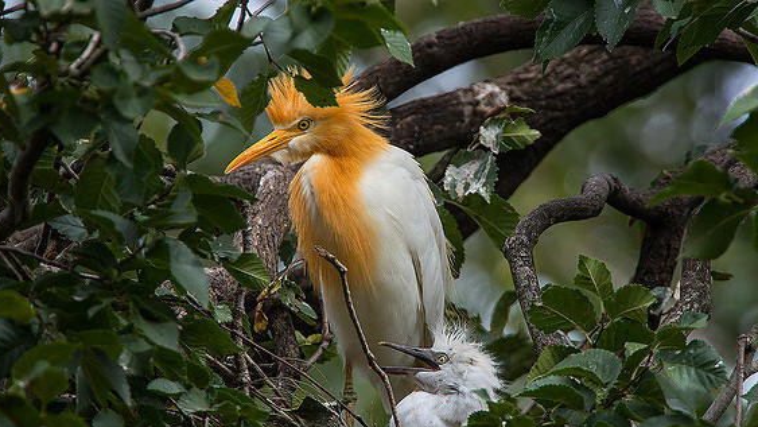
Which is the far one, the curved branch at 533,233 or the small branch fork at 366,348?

curved branch

